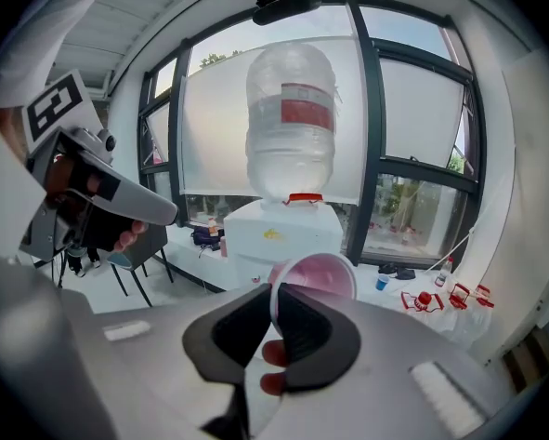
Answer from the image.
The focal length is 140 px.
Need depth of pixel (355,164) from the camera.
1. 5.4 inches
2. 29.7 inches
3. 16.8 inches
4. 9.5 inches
2.
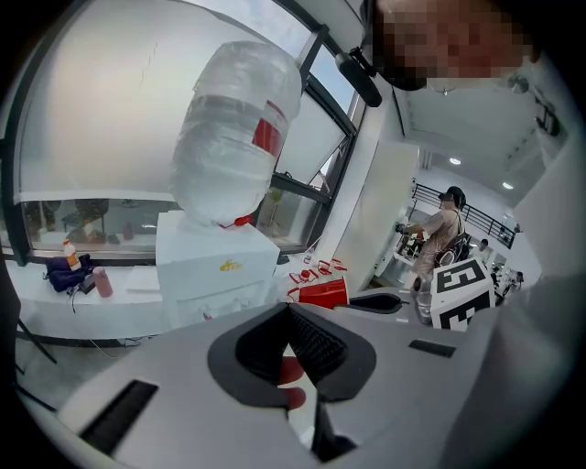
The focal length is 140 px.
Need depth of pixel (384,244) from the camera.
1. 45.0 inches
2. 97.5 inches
1.
